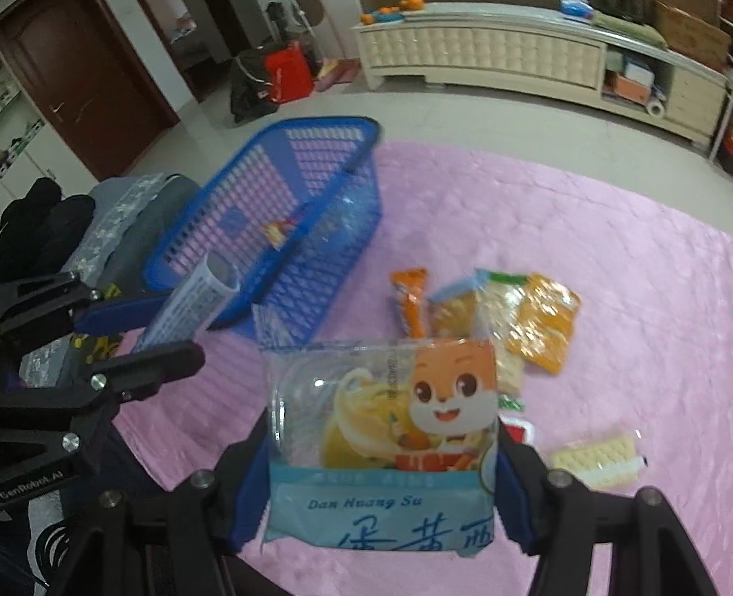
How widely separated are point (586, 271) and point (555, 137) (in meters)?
1.032

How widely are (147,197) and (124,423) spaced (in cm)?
58.3

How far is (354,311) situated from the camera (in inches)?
13.24

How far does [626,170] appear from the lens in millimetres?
865

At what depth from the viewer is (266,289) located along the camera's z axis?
0.227 meters

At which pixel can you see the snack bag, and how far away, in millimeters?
[384,446], 77 millimeters

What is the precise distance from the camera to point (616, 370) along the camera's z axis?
9.30 inches

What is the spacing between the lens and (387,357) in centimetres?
8.5

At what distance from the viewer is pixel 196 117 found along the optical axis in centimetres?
213.2

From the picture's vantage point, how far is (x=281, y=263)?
0.232m

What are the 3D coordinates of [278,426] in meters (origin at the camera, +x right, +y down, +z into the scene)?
(-0.024, 0.035, 0.086)

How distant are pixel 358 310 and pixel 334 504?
26.7 centimetres

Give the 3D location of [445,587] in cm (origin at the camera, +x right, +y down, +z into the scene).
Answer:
(5.8, 21.8, 18.4)

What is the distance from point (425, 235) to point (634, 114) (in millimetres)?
1367

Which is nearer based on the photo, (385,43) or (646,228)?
(646,228)

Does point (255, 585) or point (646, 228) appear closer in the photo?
point (255, 585)

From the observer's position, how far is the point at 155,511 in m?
0.059

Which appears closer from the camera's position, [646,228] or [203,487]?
[203,487]
